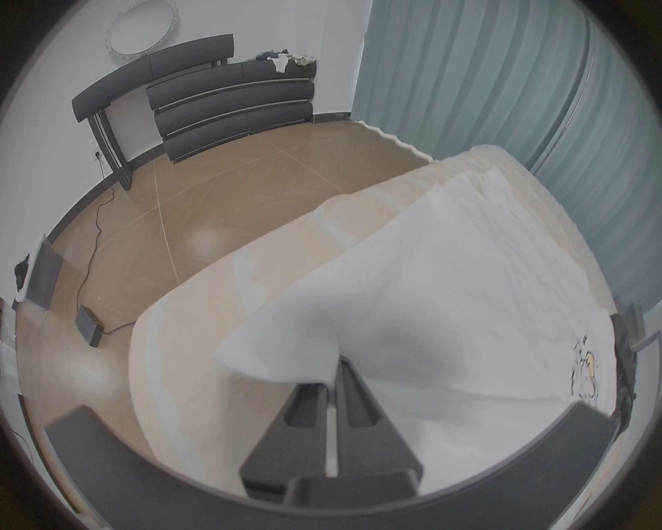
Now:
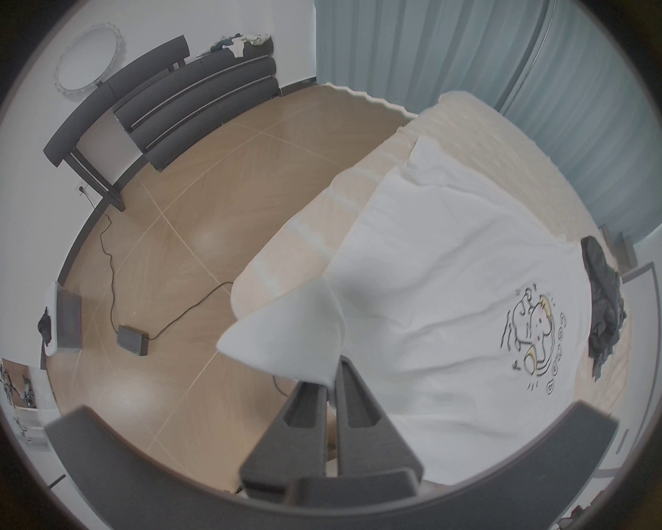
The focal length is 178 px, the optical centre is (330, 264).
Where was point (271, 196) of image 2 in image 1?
[271, 217]
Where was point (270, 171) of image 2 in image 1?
[278, 191]
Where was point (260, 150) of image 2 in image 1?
[275, 168]
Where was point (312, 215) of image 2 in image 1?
[267, 247]
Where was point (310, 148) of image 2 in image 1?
[327, 177]
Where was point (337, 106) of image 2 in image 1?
[364, 143]
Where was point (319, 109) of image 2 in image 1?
[346, 142]
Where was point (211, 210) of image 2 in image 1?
[204, 215]
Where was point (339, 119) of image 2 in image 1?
[364, 156]
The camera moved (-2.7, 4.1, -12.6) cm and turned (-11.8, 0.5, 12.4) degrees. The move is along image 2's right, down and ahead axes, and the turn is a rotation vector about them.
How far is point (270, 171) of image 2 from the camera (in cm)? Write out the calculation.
Same point in image 1: (278, 191)
Lens distortion: too large to triangulate
Depth ≈ 83.6 cm
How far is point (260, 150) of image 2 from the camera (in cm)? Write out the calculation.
Same point in image 1: (275, 168)
Lens distortion: too large to triangulate
Depth ≈ 89.7 cm
